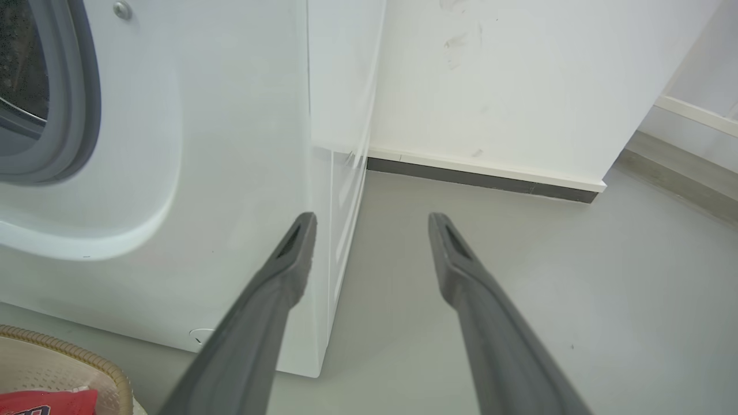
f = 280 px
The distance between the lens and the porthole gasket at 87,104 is 18.0 centimetres.
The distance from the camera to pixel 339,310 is 52.8 centimetres.
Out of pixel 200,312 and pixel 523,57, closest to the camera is pixel 200,312.
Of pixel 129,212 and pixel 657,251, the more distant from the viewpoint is pixel 657,251.
